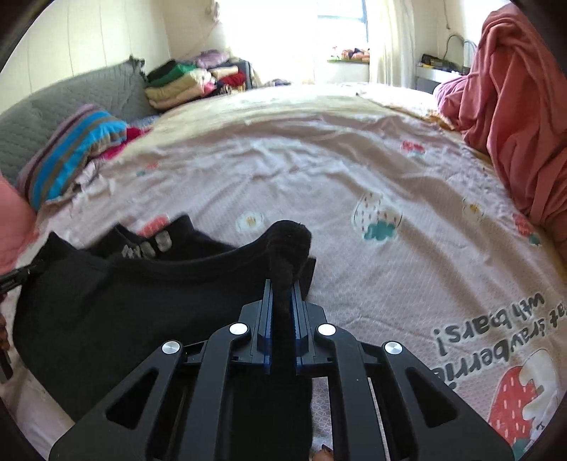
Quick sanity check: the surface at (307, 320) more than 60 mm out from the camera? Yes
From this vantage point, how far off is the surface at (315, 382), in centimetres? Around 12.4 cm
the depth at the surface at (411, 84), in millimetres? Around 1810 mm
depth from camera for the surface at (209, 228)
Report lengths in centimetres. Around 25.9 cm
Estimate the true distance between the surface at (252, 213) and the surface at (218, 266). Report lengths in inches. Around 4.2 in
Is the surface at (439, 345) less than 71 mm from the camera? No
